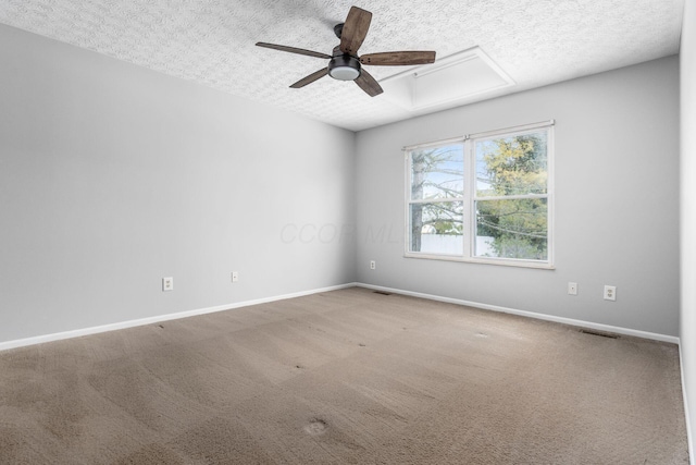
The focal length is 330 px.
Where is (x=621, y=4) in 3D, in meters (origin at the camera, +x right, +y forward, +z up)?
(1.87, 2.26, 1.55)

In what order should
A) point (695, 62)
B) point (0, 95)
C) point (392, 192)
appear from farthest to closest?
point (392, 192) > point (0, 95) > point (695, 62)

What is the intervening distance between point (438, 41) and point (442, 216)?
2.28m

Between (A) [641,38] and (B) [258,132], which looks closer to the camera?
(A) [641,38]

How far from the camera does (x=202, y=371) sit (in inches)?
88.5

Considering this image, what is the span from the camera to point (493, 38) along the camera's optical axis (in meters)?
2.69

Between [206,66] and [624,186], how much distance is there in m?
4.13

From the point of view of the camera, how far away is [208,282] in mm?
3754

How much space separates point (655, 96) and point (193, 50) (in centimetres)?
411

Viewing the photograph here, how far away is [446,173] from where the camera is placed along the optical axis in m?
4.46

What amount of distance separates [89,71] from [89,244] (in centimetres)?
154

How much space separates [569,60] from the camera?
2992 millimetres

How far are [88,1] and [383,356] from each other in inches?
129

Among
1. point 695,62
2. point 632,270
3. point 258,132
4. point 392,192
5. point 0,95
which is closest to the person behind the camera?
point 695,62

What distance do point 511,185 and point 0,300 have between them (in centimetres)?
487

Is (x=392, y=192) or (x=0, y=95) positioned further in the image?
(x=392, y=192)

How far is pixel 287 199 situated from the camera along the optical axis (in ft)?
14.8

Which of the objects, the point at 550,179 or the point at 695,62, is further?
the point at 550,179

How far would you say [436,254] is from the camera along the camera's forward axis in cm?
451

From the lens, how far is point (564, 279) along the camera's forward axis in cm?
341

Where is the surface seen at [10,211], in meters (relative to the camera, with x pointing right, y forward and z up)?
(-2.65, 2.60, 0.16)

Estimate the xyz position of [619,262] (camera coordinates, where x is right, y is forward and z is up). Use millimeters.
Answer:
(2551, 3115, -286)

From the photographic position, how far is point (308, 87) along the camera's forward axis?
3.62 m
